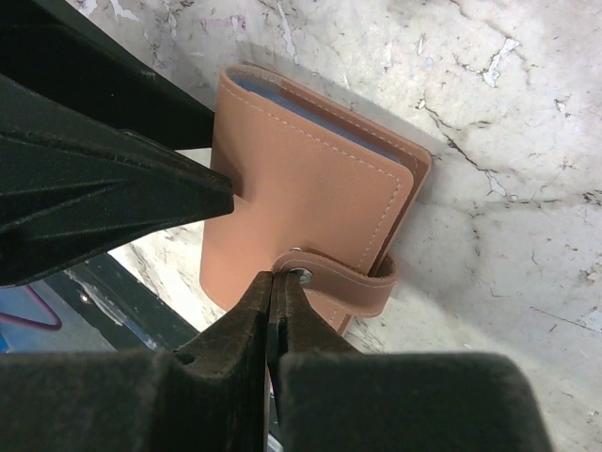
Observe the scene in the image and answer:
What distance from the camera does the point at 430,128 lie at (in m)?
0.121

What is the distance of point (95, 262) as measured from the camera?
0.317 meters

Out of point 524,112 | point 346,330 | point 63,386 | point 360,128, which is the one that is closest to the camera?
point 63,386

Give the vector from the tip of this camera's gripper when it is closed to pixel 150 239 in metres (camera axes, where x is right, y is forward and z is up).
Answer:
(-0.083, 0.099, 0.011)

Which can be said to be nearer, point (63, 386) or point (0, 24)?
point (63, 386)

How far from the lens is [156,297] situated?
28.3cm

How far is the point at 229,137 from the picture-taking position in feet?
0.469

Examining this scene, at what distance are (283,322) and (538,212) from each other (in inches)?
3.09

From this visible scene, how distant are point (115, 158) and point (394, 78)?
0.083 meters

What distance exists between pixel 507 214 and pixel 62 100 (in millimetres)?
146

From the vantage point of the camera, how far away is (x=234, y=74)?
140mm

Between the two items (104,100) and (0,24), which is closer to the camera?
(0,24)

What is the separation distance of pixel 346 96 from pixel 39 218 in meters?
0.102

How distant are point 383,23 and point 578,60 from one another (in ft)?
0.164

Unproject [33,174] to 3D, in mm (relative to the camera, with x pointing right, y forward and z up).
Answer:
(-71, 107, 14)

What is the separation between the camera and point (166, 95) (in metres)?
0.141

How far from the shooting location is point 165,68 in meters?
0.174

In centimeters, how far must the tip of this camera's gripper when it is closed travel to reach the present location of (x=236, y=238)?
2.8

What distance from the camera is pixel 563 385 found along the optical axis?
135 millimetres

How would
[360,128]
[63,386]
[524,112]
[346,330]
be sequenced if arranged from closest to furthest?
[63,386]
[524,112]
[360,128]
[346,330]

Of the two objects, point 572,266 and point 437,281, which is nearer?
point 572,266

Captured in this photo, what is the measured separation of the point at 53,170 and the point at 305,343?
8.1cm

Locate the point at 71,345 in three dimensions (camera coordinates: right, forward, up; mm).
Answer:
(-262, 458, -136)

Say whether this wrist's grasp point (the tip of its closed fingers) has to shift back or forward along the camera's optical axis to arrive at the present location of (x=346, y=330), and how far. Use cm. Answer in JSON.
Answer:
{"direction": "forward", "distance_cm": 3.5}

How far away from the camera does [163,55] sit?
6.73 inches

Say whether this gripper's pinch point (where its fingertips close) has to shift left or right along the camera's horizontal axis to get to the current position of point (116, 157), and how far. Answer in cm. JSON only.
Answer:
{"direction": "left", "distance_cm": 4.1}

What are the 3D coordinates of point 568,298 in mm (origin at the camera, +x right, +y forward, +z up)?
(80, 121, -21)
